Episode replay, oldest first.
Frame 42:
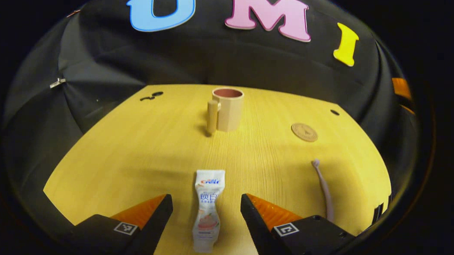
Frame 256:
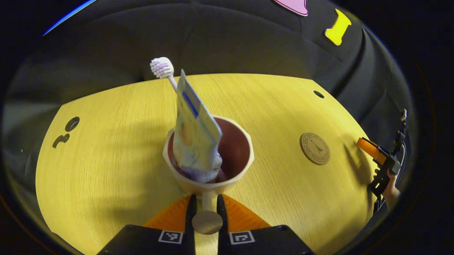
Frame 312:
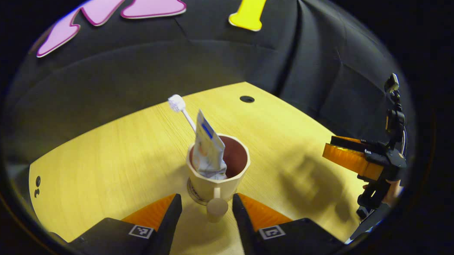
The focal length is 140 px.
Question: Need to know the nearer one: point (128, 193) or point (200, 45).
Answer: Point (128, 193), it seems.

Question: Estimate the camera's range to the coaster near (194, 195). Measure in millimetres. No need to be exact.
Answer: 204 mm or so.

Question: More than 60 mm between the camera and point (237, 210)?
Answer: Yep

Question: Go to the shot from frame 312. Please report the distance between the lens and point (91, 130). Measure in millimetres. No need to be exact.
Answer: It's roughly 271 mm from the lens.

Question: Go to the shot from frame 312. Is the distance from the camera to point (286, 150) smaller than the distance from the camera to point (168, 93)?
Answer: Yep

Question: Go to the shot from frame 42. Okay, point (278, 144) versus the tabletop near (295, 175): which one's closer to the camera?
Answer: The tabletop near (295, 175), by the look of it.

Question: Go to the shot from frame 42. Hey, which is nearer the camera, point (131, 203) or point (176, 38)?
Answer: point (131, 203)

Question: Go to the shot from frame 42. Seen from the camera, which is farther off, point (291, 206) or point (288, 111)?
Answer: Point (288, 111), by depth.

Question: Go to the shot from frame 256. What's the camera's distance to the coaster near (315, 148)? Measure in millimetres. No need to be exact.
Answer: Somewhere near 280 mm.

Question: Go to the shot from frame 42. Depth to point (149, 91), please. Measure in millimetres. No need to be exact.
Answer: It's 575 mm away.

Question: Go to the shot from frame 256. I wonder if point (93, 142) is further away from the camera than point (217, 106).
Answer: Nope

